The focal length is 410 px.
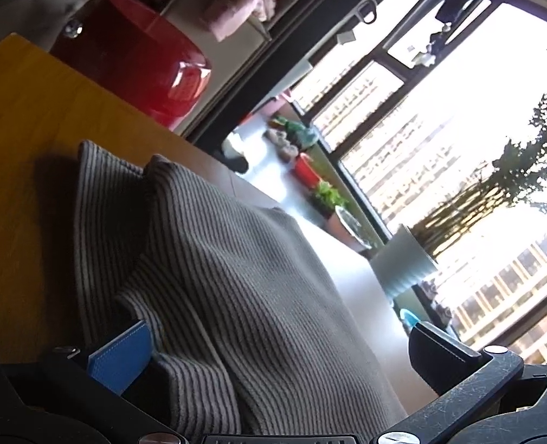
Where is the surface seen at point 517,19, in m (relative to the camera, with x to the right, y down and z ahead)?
(1.866, -1.564, 2.425)

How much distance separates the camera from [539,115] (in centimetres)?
188.6

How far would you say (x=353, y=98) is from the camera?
135.76 inches

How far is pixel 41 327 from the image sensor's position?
14.7 cm

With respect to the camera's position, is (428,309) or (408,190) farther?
(408,190)

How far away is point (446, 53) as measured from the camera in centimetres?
281.1

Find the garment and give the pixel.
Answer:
(234, 281)

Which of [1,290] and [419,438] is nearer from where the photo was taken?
[419,438]

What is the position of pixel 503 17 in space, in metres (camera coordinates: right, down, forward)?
(1.798, -1.615, 2.524)

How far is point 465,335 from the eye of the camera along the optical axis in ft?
6.695

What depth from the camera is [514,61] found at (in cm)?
237.6

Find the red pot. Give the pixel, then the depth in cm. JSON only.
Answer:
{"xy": [136, 70], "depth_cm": 51.1}

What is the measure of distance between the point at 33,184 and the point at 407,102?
3.155m

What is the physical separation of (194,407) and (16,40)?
1.097ft

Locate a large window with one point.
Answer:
(487, 109)

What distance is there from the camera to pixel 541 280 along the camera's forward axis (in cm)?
180.5

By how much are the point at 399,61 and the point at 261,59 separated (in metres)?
2.498

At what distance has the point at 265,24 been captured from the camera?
1020 millimetres
